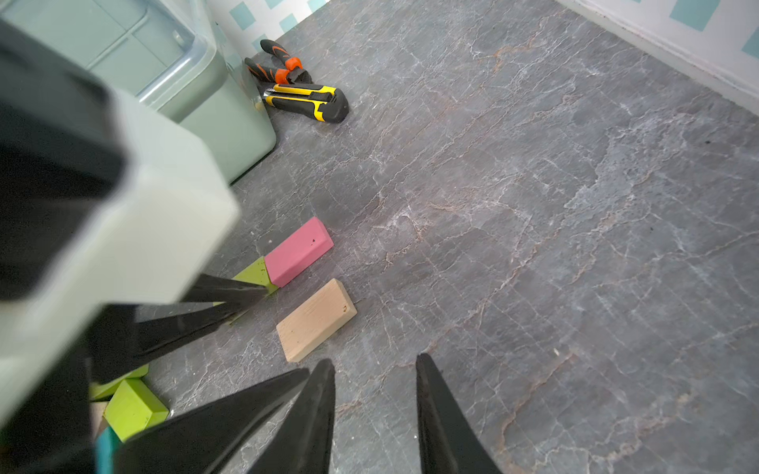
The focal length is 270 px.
Input: If you measured straight from the pink block @ (309, 242) to the green block @ (135, 410) with a ruler, what would you get?
Output: 0.20 m
Input: Could you tell me whether the pink block @ (309, 242) would fit into a gap 0.063 m wide? (yes/no)
Output: Yes
Input: Need to know how long the pink block @ (309, 242) is before moving on.
Output: 0.06 m
Input: Camera distance of the green block @ (135, 410)?
Output: 0.23 m
